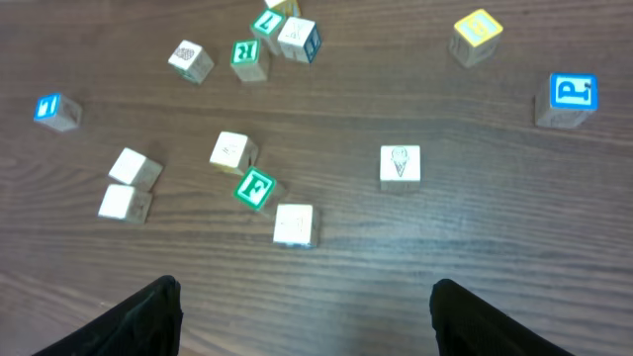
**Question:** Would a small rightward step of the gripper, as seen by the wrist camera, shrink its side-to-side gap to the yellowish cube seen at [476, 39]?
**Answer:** yes

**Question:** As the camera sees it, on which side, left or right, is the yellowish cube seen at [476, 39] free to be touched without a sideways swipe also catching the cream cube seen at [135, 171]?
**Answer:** right

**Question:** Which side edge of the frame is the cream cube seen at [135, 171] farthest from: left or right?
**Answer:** right

